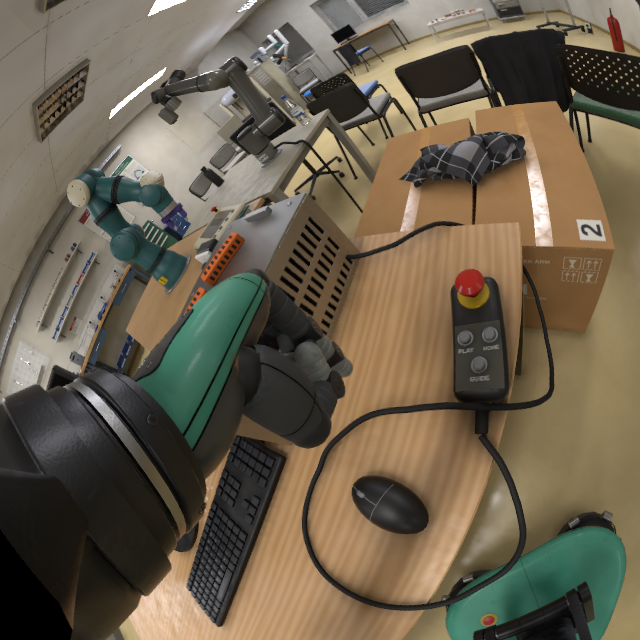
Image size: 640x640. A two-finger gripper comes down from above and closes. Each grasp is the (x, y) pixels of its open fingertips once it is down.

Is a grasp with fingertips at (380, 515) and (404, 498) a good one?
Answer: No

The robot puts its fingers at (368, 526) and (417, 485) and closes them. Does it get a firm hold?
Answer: Yes

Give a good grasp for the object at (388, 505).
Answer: [[372, 529], [408, 478]]

